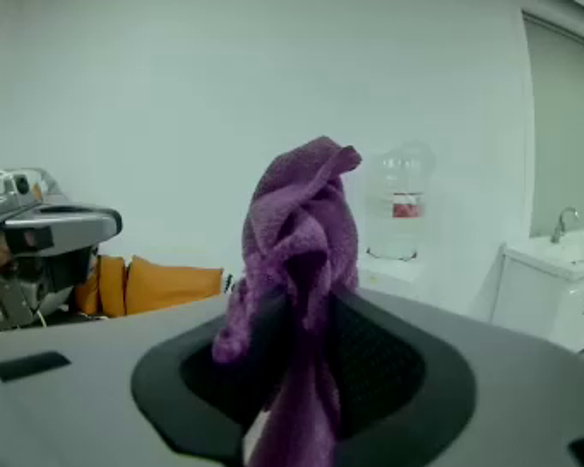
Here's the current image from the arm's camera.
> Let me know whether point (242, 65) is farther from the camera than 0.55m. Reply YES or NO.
YES
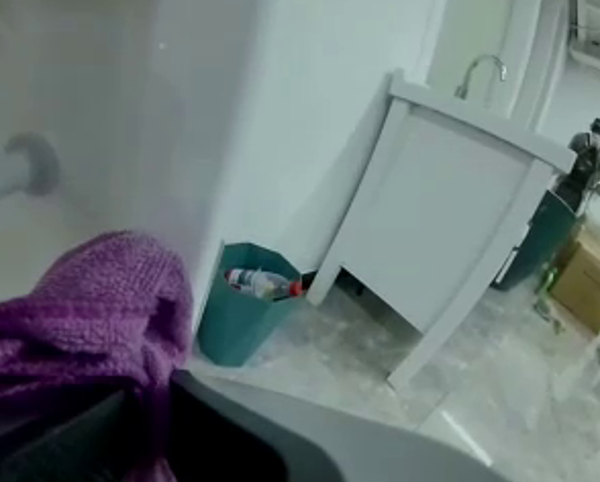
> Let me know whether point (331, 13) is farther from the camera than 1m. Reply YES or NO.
NO
